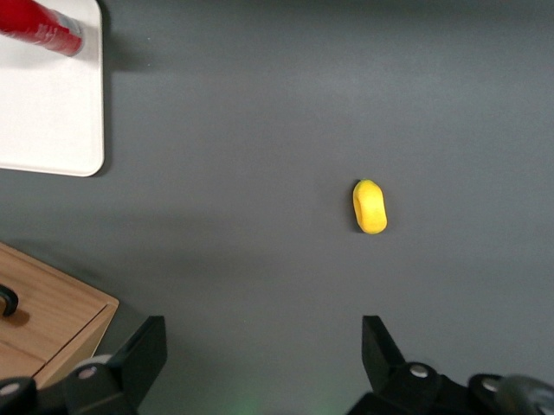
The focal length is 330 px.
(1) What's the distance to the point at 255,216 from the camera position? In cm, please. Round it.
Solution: Roughly 53 centimetres from the viewpoint.
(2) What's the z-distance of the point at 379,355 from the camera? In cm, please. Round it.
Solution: Roughly 11 centimetres.
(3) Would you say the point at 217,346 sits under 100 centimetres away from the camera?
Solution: Yes
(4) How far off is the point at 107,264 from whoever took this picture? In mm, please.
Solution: About 547 millimetres.
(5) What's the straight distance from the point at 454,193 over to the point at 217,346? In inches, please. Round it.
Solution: About 19 inches, straight-line.
